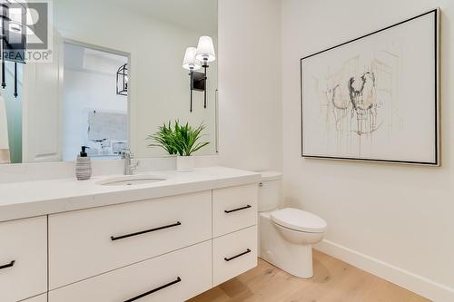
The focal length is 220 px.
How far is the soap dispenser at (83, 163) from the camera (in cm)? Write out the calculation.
Endpoints: (83, 145), (83, 180)
Actual size ≈ 19.3 cm
Size in the image = 180 - 145 = 35 px
Depth = focal length * actual size / size in the image = 220 * 19.3 / 35 = 121.3 cm
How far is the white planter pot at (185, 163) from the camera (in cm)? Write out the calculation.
Endpoints: (176, 163), (193, 163)
Actual size ≈ 12.9 cm
Size in the image = 193 - 176 = 17 px
Depth = focal length * actual size / size in the image = 220 * 12.9 / 17 = 166.9 cm
